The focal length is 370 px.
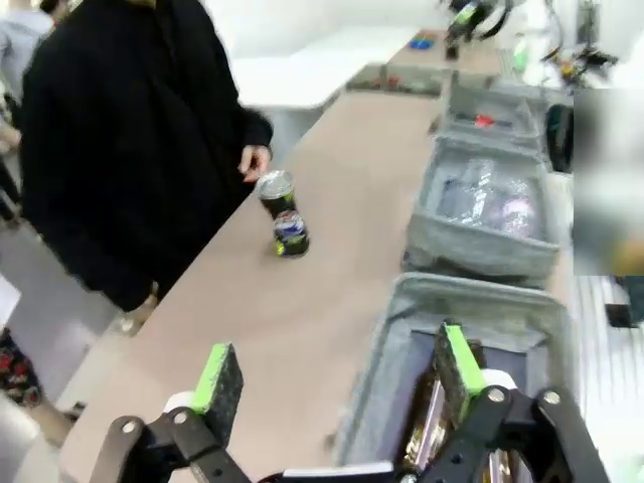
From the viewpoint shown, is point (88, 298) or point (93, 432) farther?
point (88, 298)

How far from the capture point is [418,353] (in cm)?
42.4

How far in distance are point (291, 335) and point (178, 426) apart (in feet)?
1.25

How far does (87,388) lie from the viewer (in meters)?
1.34

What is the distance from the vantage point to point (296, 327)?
0.48 meters

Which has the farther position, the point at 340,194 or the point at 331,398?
the point at 340,194

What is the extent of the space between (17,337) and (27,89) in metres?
1.91

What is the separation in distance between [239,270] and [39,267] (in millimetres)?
2299

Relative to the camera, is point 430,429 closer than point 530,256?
Yes

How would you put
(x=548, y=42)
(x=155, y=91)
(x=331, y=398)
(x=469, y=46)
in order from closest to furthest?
(x=331, y=398), (x=155, y=91), (x=548, y=42), (x=469, y=46)

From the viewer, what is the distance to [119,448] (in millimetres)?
79

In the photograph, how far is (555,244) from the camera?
0.44m

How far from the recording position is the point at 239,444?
36.3cm

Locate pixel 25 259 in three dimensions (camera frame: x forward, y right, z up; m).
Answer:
(2.071, -2.193, -0.089)

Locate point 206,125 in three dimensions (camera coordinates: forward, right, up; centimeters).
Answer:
(63.8, -21.6, 22.9)

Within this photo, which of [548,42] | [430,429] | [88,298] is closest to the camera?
[430,429]

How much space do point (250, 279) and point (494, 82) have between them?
1.79m

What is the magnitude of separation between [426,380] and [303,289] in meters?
0.22

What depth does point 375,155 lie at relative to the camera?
2.578ft

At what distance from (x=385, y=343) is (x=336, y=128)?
0.64 metres

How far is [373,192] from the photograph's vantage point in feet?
2.24

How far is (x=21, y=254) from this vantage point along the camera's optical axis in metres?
2.13

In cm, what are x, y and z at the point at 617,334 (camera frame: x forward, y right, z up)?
(53.1, 57.7, -17.1)
